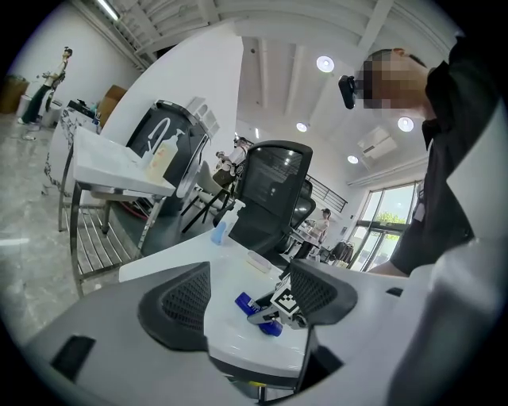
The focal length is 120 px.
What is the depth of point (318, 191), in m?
5.718
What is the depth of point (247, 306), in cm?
29.2
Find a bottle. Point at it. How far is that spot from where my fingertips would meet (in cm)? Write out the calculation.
Where the fingertips would meet: pixel (258, 258), depth ≈ 11.0 cm
Bottle: pixel (230, 219), depth ≈ 38.5 cm
Ahead = object depth − fingertip depth = 38.5 − 11.0 = 27.5 cm
Right of the fingertips ≈ -7.3 cm
Down from the fingertips ≈ -0.1 cm
Straight-line distance = √(ahead² + right² + down²) = √(27.5² + (-7.3)² + (-0.1)²) = 28.5 cm
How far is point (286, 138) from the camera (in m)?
6.090
